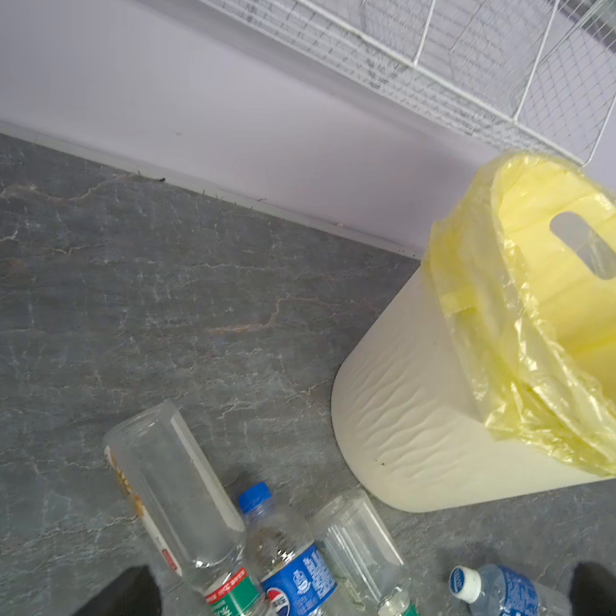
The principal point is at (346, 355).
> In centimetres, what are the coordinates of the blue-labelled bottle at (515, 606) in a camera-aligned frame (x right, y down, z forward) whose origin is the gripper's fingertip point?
[17.2, 20.0, 35.3]
